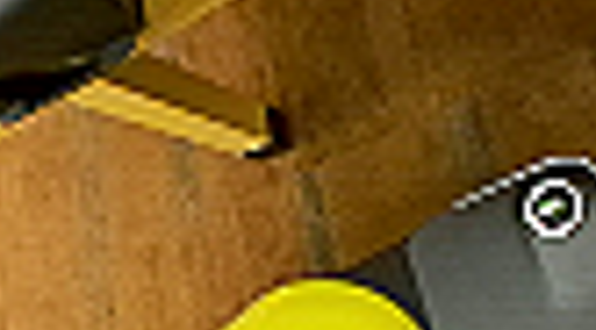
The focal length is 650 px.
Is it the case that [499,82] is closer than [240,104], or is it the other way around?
[499,82]

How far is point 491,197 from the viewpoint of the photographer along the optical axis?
673 mm

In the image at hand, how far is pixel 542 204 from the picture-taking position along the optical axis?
2.072 feet

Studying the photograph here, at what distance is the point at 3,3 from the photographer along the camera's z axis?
0.333 metres

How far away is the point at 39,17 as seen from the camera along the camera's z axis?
344 millimetres

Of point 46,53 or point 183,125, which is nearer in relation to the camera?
point 46,53

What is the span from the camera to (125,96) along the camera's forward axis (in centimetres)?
94.0

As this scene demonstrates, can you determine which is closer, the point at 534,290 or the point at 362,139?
the point at 534,290

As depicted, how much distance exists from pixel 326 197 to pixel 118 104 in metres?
0.395

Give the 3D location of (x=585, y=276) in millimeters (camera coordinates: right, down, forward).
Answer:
(273, 105, 591)

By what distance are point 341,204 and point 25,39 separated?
0.822m

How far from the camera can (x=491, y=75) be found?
3.293 ft

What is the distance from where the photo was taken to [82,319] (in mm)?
1569

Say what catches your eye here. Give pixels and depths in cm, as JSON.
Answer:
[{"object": "wood floor", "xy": [17, 290], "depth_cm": 176.4}]

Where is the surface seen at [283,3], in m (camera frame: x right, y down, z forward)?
(-0.025, -0.314, 1.316)

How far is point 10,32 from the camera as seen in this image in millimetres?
352

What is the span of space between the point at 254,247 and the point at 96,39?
90.0cm

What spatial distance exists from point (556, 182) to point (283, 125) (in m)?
0.695
